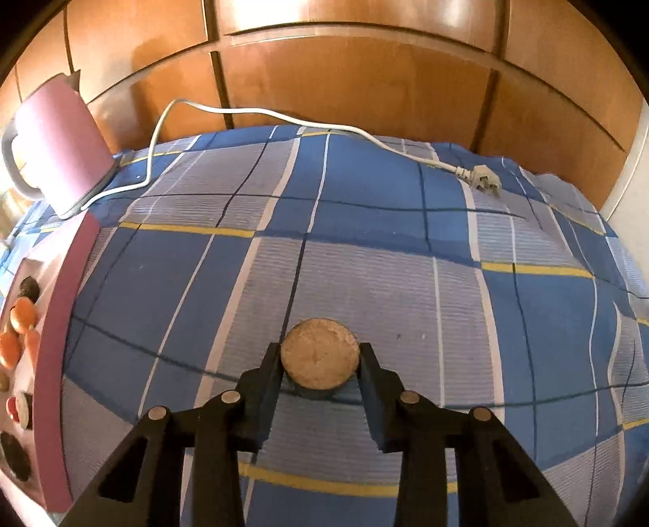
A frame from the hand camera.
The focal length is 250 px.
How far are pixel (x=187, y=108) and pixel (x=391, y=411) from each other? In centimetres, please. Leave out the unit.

45.6

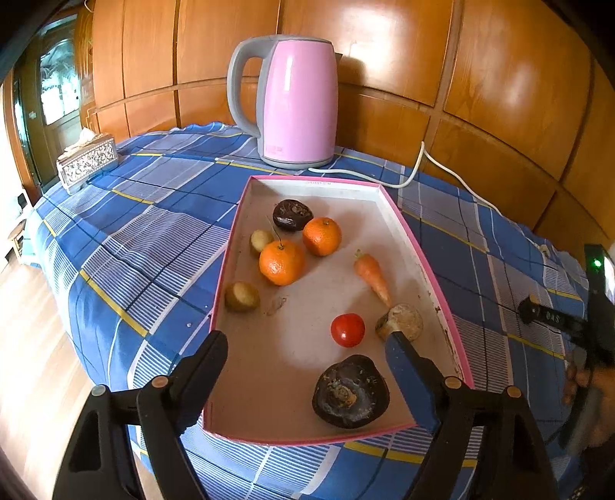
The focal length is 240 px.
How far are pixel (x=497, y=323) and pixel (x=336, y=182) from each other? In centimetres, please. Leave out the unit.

28.0

